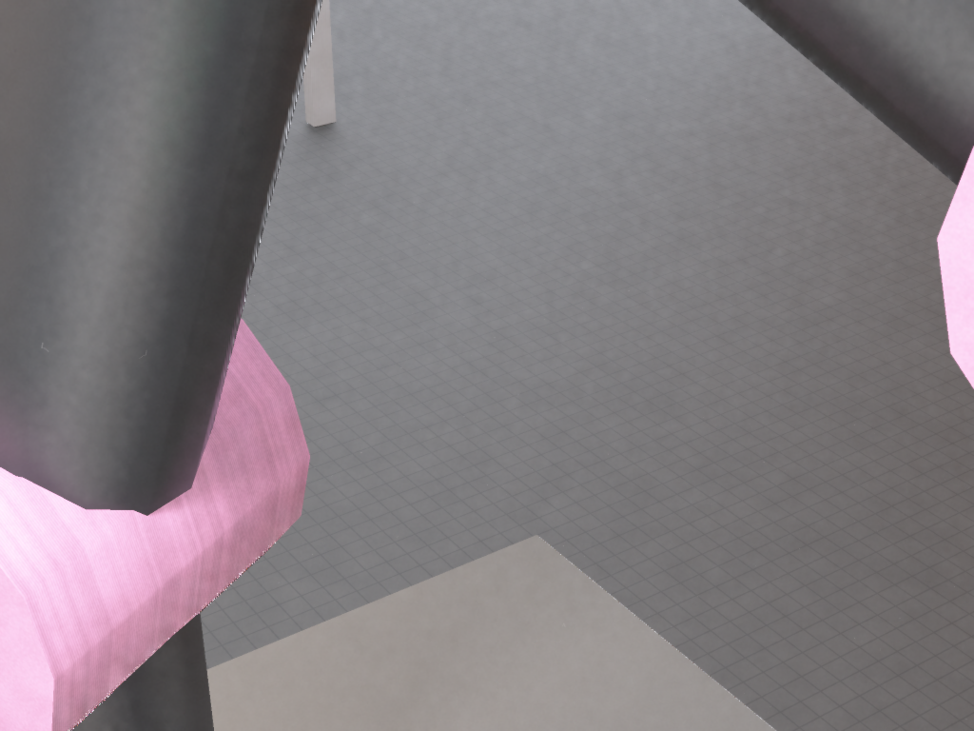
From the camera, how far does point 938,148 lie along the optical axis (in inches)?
10.79

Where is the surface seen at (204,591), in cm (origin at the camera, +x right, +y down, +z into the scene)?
(-6.9, 5.5, 40.4)

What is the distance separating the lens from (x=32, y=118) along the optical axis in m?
0.303

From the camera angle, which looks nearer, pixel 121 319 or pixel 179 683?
pixel 121 319

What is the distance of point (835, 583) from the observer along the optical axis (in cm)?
214.4

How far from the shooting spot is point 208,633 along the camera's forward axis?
81.37 inches

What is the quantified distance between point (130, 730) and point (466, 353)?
7.490ft

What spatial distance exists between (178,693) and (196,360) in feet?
0.351

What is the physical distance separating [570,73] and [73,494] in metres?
3.571

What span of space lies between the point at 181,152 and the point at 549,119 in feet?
10.922

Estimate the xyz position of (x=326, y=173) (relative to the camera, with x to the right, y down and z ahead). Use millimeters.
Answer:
(-324, -388, 3343)

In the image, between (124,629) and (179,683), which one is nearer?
(124,629)

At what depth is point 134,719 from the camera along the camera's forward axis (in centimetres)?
40.7

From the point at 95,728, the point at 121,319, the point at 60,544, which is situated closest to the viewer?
the point at 121,319

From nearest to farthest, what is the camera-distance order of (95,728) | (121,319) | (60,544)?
1. (121,319)
2. (60,544)
3. (95,728)

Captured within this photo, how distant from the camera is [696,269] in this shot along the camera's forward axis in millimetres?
2947

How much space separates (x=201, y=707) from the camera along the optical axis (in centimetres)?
43.3

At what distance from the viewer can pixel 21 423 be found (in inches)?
13.60

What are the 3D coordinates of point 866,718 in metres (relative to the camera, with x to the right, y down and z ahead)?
(0.442, 0.410, 1.921)

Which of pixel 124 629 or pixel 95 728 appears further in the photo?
pixel 95 728

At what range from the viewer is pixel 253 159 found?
32.4 cm

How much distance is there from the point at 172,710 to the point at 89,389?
112mm

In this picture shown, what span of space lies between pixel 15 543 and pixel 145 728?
0.084m
